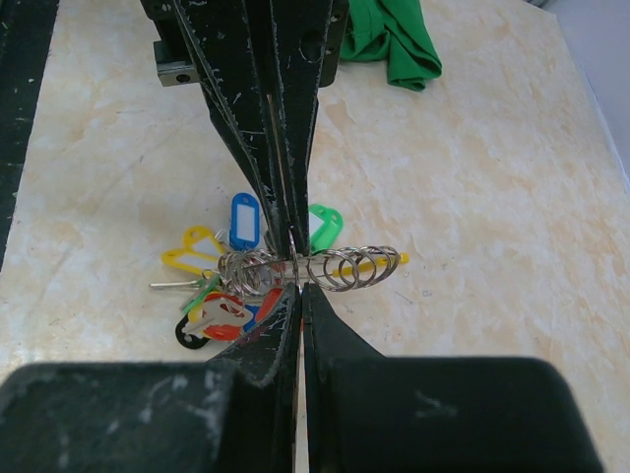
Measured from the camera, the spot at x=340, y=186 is 34.8 centimeters away.
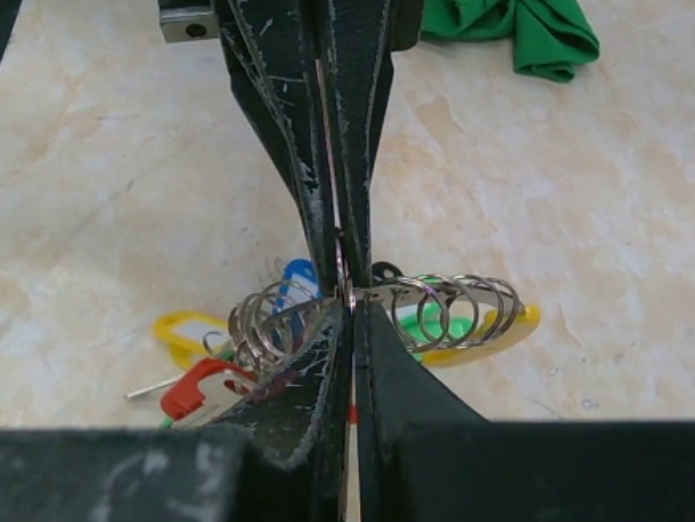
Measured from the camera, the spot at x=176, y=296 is 28.8 centimeters away.
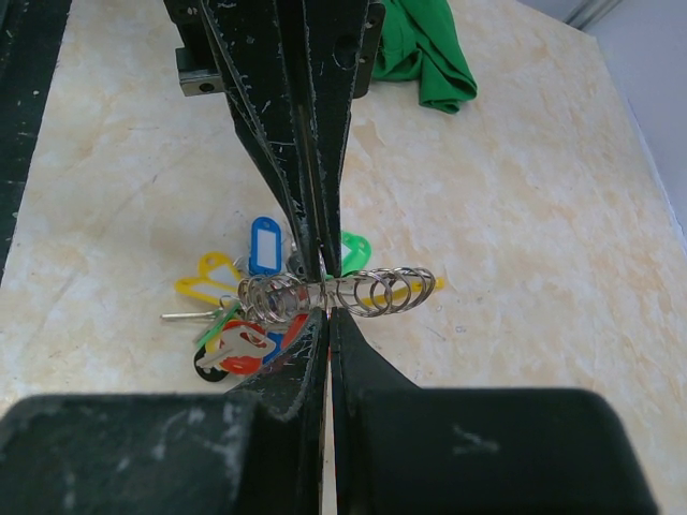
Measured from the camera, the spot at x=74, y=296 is 23.9 centimeters away.
